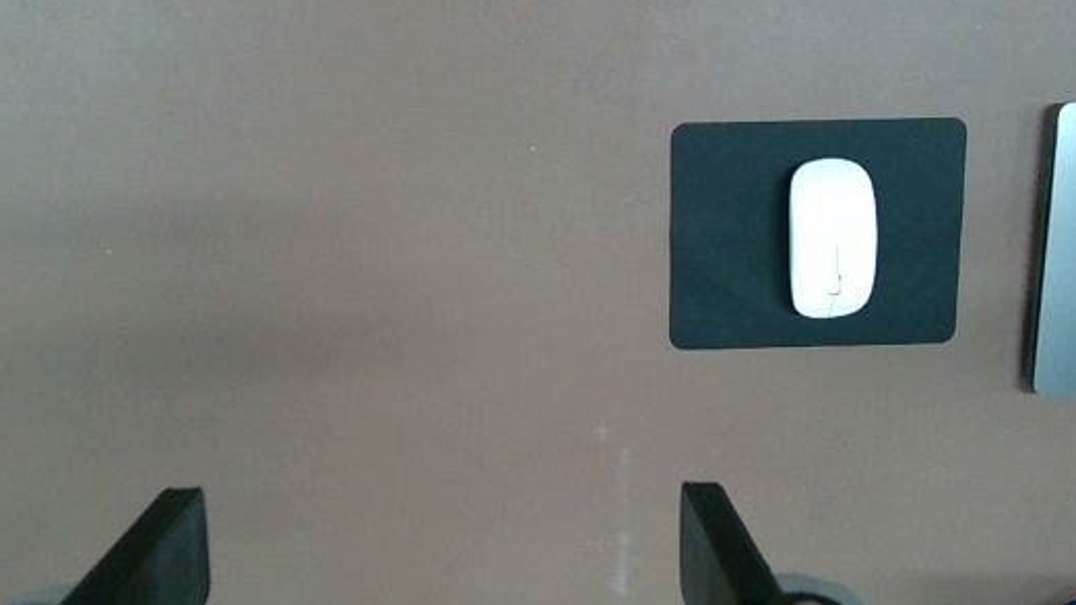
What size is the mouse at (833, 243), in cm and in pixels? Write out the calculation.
Actual span ≈ 10.9 cm
Endpoints: (833, 160), (833, 316)
Span in pixels = 316 - 160 = 156 px
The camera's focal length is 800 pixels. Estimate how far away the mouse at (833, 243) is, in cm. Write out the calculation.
Distance from the camera = focal length · actual span / span in pixels = 800 · 10.9 / 156 = 55.9 cm
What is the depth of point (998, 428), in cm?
58.4
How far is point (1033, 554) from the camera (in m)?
0.598
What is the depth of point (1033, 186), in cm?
55.6
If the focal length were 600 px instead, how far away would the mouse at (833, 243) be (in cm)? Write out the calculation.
Distance from the camera = focal length · actual span / span in pixels = 600 · 10.9 / 156 = 41.9 cm
